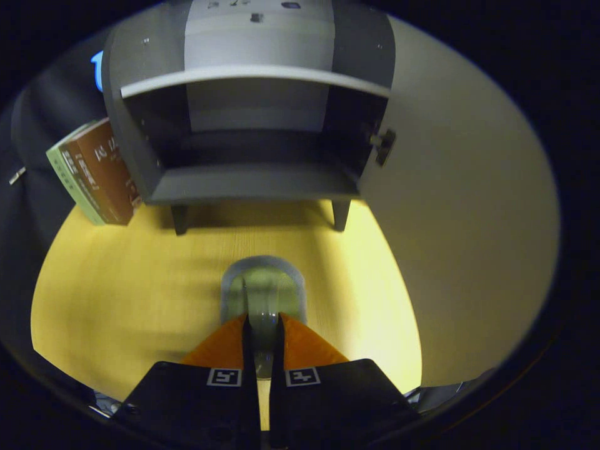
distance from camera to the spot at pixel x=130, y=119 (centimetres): 16.2
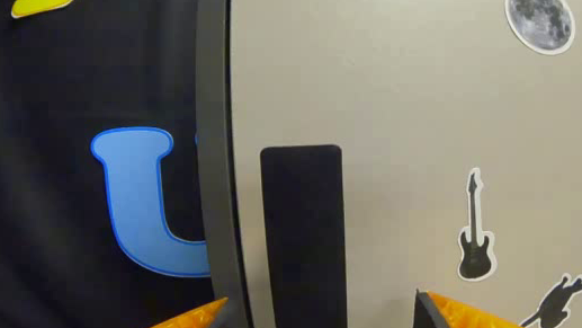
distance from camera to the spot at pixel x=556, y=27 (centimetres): 14.2
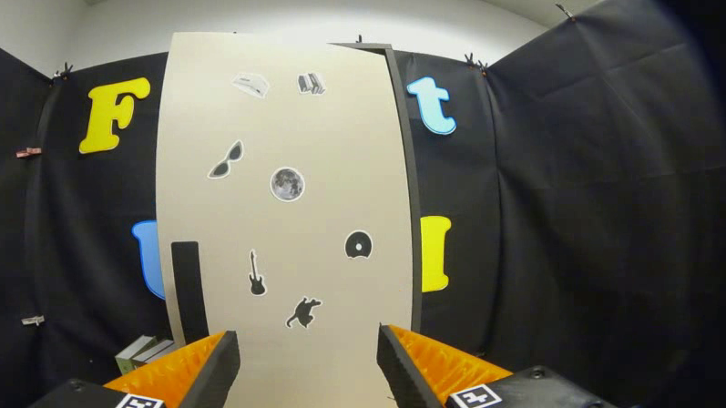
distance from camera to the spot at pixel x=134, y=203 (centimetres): 68.0
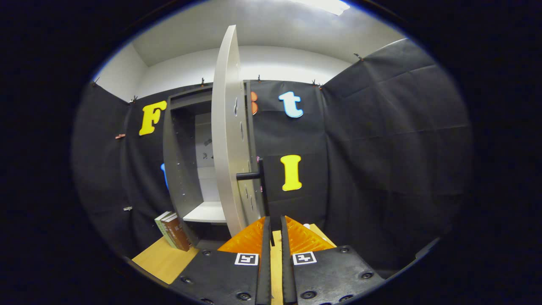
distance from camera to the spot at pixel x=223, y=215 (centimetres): 55.3
